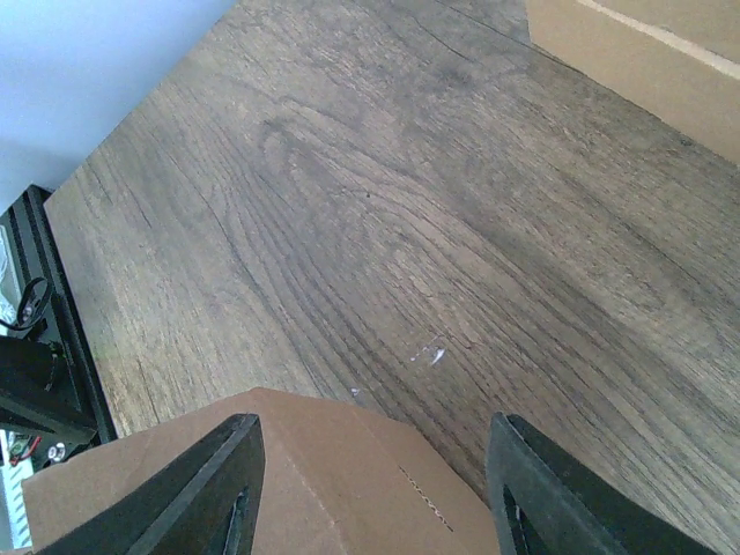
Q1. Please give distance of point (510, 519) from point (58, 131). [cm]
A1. I get 71.0 cm.

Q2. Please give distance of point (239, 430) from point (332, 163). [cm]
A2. I get 33.3 cm.

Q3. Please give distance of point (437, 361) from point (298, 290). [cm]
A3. I get 12.9 cm.

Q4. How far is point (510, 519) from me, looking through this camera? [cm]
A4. It's roughly 8.6 cm from the lens.

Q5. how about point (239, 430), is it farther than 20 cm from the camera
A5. no

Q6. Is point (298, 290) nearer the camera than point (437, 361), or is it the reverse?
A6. The nearer one is point (437, 361).

